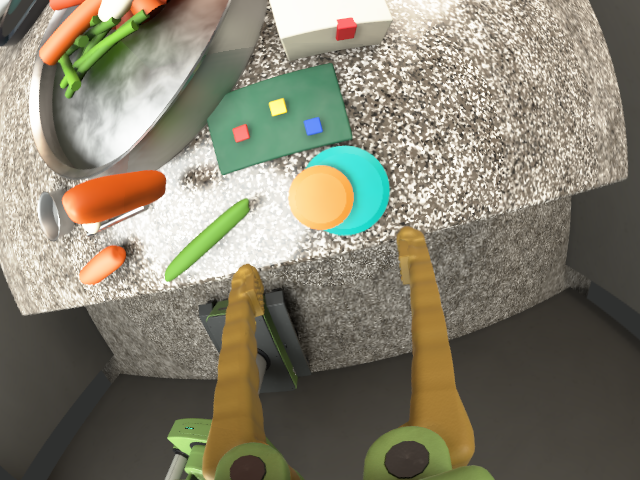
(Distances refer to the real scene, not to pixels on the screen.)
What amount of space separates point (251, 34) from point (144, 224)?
36.5 cm

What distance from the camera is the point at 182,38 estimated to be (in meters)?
0.27

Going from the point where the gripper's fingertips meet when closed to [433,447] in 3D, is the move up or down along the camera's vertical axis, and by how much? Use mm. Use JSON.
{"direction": "down", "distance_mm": 28}

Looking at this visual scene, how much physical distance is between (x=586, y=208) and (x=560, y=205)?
0.21 meters

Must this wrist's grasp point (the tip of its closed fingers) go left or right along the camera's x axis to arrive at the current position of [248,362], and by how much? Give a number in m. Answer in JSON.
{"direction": "left", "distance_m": 0.032}

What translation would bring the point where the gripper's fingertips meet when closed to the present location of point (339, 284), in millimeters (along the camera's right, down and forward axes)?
(97, 218, 1126)

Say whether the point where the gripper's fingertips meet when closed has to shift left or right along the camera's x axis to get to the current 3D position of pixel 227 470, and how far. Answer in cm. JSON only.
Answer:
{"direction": "left", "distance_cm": 2.7}

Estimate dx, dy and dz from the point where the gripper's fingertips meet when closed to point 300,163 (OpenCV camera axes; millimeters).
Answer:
(-33, -125, 175)

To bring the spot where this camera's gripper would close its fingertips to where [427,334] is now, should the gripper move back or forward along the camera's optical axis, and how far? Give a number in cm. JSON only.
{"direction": "back", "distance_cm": 10.0}

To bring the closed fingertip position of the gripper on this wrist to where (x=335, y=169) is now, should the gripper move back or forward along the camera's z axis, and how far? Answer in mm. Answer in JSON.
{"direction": "forward", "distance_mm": 155}

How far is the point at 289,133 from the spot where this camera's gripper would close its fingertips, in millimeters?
228

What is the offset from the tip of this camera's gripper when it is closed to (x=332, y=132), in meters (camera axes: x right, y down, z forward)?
(0.012, -0.163, 0.151)

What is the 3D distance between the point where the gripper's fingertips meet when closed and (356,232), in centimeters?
20.2

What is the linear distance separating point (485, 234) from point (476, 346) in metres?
0.72

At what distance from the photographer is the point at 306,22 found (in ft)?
0.71

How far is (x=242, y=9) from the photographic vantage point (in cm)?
23.0

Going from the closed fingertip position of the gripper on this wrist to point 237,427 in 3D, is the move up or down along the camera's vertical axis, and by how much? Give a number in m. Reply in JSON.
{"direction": "down", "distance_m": 0.037}

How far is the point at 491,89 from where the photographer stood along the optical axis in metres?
0.30

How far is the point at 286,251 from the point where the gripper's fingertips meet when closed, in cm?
22.4

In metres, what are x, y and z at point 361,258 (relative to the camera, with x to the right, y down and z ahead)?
(0.209, 0.093, 1.251)
